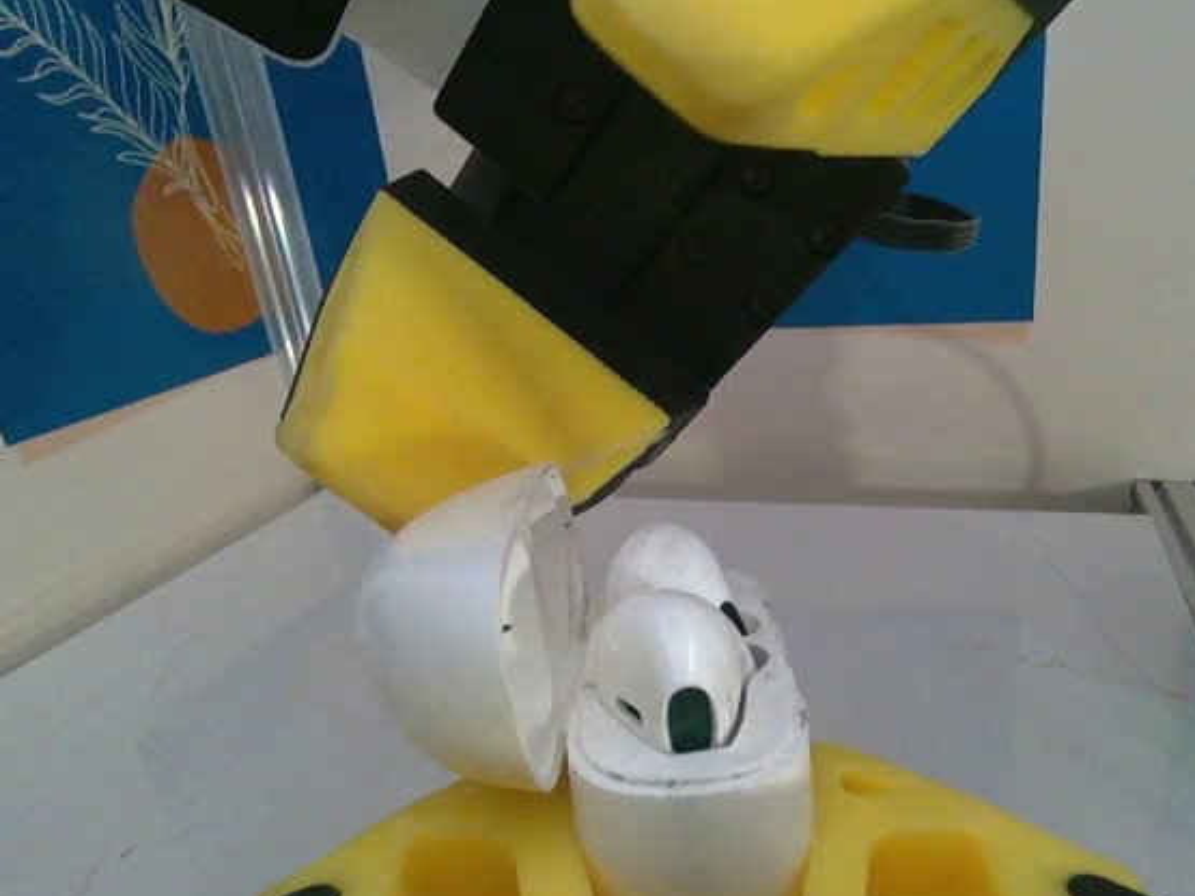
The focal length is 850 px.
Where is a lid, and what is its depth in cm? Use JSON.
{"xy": [464, 651], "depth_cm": 6.4}
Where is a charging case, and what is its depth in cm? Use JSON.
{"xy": [690, 823], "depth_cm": 6.1}
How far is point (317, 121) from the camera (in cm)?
73.6
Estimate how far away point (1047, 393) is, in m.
0.637
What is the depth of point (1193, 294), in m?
0.584
